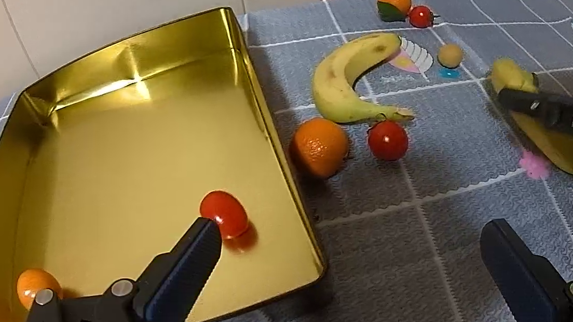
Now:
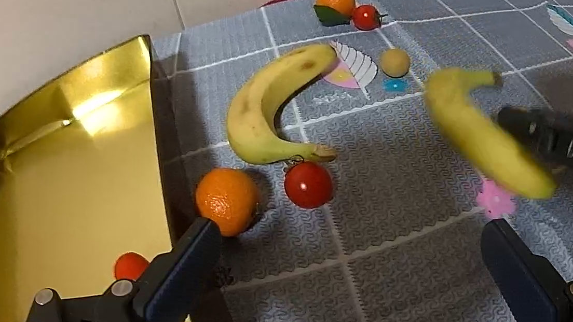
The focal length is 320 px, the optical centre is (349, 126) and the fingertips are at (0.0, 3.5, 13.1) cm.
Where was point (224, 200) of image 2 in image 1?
[322, 144]
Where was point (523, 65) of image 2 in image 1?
[551, 67]
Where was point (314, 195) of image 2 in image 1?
[395, 147]
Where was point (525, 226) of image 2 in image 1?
[557, 188]
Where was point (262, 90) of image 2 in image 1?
[344, 63]
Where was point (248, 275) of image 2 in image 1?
[333, 214]
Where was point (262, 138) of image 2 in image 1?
[350, 99]
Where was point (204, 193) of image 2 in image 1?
[306, 135]
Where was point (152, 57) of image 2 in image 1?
[235, 27]
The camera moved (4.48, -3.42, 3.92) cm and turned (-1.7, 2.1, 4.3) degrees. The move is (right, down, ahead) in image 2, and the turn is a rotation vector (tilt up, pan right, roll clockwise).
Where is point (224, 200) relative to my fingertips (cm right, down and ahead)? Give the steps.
Match in image 1: (322, 144)
Lens distortion: too large to triangulate
Depth ~ 15.8 cm
Right of the camera ~ -6.7 cm
Down from the camera ~ 4.0 cm
From the fingertips = (right, down, depth) - fingertips = (-6.7, 4.0, 15.8) - (0.0, 3.5, 13.1) = (-6.7, 0.5, 2.7) cm
Is that point where the fingertips would close? no
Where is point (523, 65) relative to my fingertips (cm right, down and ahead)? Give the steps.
Match in image 1: (551, 67)
Lens distortion: too large to triangulate
Depth ~ 28.8 cm
Right of the camera ~ 17.8 cm
Down from the camera ~ -6.3 cm
From the fingertips = (right, down, depth) - fingertips = (17.8, -6.3, 28.8) - (0.0, 3.5, 13.1) = (17.8, -9.8, 15.7) cm
Is that point where the fingertips would close? no
